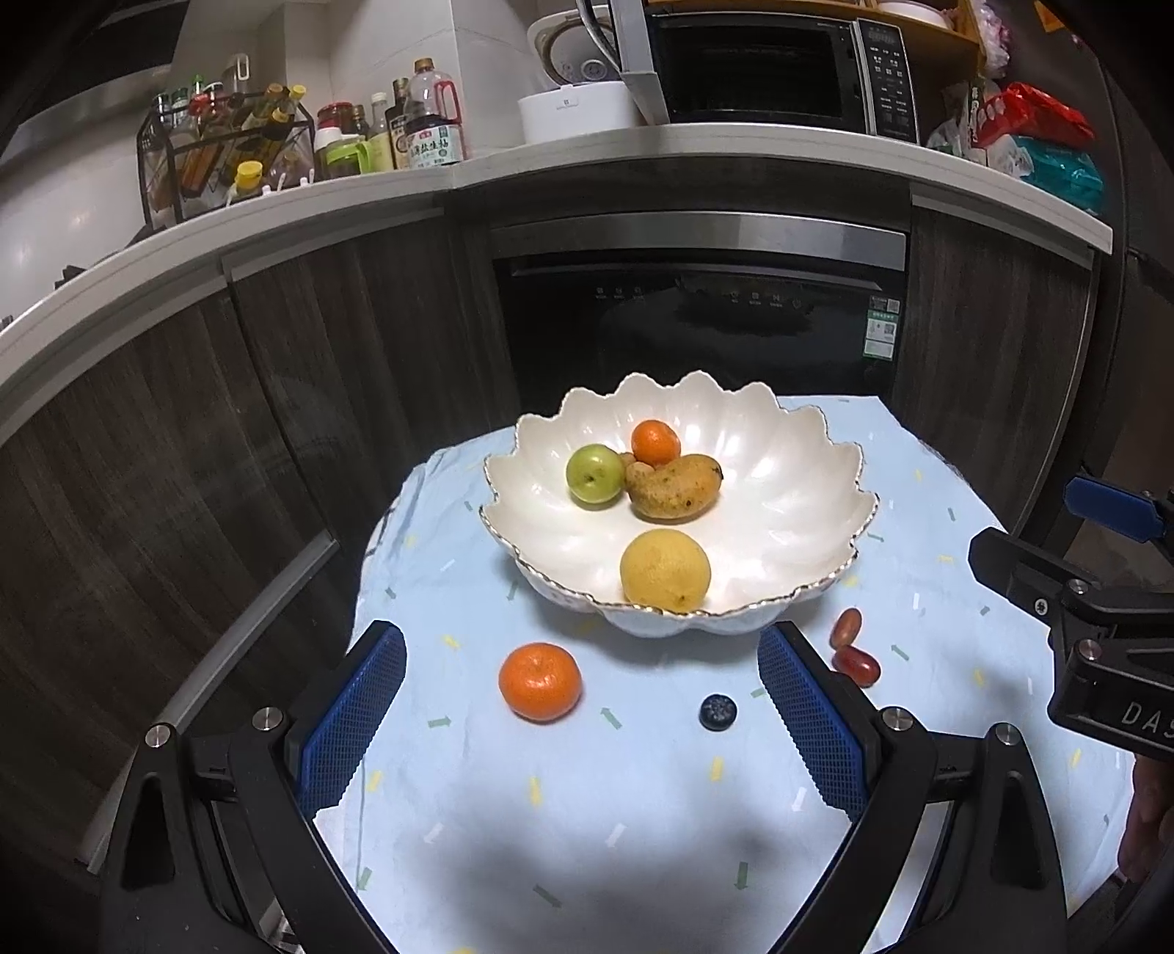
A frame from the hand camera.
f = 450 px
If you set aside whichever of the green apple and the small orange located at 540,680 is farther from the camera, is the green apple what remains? No
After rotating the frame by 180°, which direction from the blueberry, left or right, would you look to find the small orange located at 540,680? Right
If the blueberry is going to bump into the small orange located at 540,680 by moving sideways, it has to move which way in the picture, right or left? Left
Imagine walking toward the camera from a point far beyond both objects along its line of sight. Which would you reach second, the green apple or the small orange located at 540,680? The small orange
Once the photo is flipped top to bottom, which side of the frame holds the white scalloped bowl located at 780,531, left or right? Right
